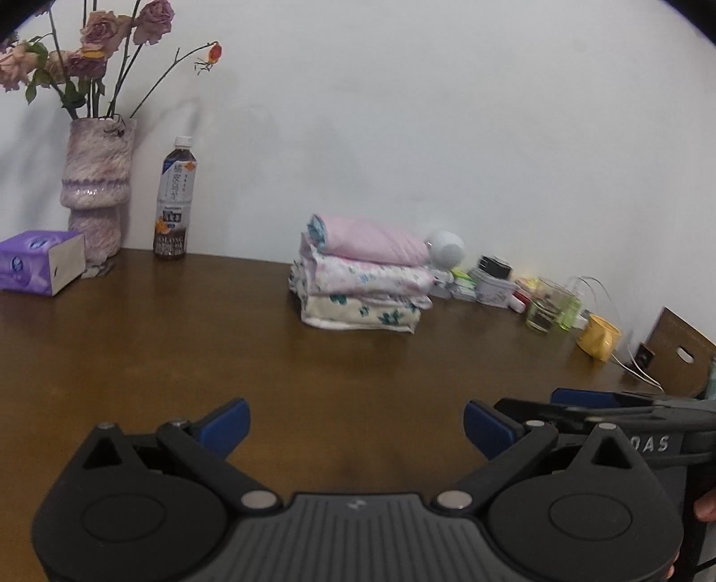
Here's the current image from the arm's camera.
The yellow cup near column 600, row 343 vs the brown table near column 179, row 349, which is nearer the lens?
The brown table is closer.

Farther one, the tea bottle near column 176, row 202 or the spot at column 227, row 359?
Probably the tea bottle near column 176, row 202.

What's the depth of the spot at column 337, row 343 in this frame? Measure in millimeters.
Approximately 414 millimeters.

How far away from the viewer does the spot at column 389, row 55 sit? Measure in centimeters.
The depth is 48.1 centimeters.

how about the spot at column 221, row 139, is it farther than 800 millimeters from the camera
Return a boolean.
False

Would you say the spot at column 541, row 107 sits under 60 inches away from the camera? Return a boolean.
True

